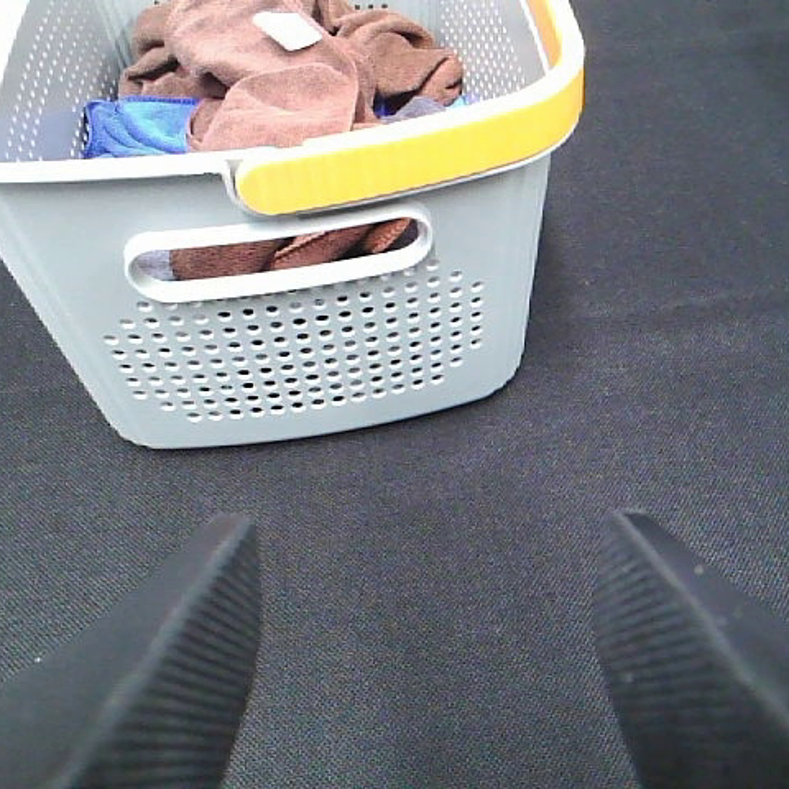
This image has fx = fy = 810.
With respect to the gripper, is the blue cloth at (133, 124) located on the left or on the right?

left

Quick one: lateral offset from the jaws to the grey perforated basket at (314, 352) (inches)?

1.9in left

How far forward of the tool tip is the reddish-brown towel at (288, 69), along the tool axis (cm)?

40.4cm

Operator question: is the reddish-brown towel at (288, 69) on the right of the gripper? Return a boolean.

false

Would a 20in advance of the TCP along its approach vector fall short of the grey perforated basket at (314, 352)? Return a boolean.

false

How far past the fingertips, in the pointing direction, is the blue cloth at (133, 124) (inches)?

16.0in

